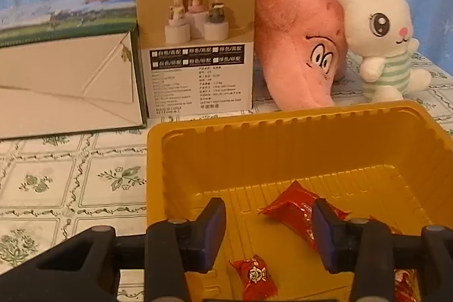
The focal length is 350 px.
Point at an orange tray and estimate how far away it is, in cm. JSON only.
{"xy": [382, 161], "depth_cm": 35.9}
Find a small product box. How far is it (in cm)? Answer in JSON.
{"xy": [194, 1], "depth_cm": 35.5}
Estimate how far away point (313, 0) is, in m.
0.42
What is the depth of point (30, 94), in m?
0.34
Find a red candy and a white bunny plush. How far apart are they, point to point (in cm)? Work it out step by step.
Red candy: at (291, 208), depth ≈ 27.9 cm
White bunny plush: at (376, 13), depth ≈ 40.0 cm
Offset in the image plane ≈ 23.2 cm
Depth offset = 40.0 - 27.9 = 12.1 cm
Distance = sqrt(offset in the image plane^2 + depth offset^2) = sqrt(23.2^2 + 12.1^2) = 26.2 cm
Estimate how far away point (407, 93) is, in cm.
50.6
